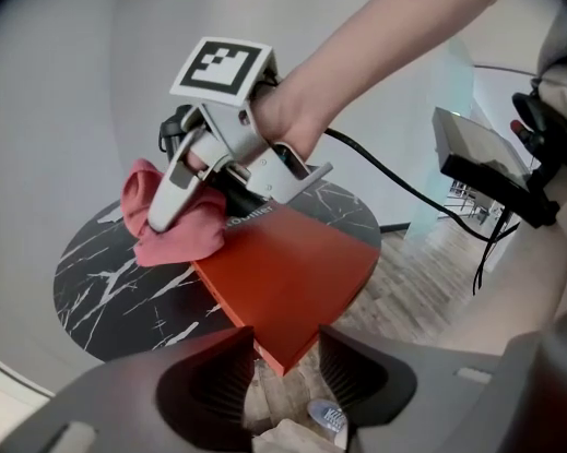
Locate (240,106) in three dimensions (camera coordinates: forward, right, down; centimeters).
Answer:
(10.4, -3.0, -8.6)

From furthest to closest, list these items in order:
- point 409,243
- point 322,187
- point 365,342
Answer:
point 409,243 → point 322,187 → point 365,342

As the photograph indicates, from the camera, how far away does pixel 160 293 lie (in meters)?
0.16

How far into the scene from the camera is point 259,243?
0.19 m

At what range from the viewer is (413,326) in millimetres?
705

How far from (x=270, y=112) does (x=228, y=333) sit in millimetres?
157

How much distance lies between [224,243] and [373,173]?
1.30 meters

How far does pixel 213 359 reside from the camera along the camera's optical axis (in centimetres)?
4.9

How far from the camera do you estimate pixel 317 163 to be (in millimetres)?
1041

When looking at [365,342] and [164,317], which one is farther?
[164,317]

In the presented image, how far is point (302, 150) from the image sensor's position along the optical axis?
0.493 feet

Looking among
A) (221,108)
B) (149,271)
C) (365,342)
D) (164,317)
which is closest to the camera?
(365,342)

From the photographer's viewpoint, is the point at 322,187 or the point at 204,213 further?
the point at 322,187

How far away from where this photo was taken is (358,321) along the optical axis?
2.530 feet

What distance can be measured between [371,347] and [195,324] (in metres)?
0.15

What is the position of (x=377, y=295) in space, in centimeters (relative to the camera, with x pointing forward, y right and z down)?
(91.7, 61.0, 43.4)

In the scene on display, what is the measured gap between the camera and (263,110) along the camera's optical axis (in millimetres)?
120

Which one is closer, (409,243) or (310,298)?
(310,298)

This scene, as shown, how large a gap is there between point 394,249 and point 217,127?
1656 millimetres

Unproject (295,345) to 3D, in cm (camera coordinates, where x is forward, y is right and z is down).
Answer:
(9.5, 0.8, 8.1)

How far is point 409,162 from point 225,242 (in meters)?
1.59

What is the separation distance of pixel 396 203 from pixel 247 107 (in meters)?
1.65

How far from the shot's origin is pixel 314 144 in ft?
0.50
